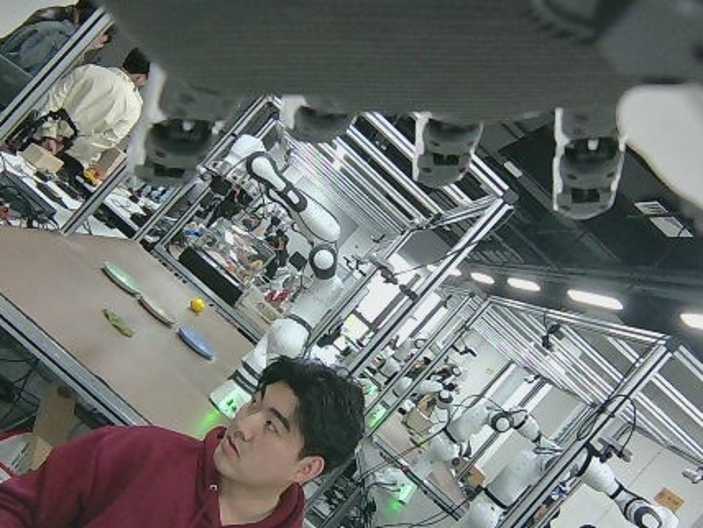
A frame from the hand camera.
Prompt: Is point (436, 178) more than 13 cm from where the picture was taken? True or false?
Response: True

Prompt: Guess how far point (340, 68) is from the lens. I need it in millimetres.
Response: About 96 mm

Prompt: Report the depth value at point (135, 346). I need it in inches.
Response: About 103.6 in

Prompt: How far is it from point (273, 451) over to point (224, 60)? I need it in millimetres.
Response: About 1242 mm

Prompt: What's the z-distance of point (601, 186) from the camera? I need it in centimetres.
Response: About 20.6 cm

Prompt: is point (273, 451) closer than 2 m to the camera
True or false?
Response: True

